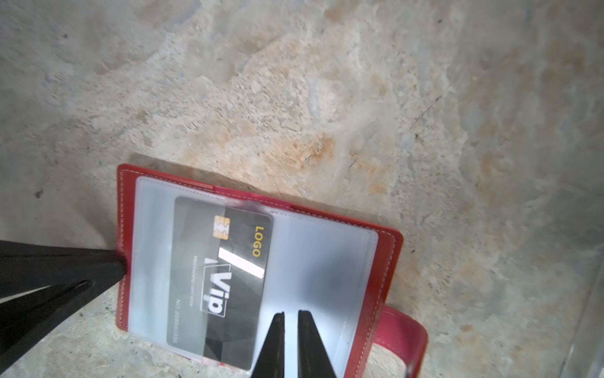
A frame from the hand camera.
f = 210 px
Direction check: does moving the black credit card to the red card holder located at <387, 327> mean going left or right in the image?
Right.
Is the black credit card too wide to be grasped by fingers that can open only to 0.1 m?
Nope.
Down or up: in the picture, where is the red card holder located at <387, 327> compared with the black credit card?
Down.
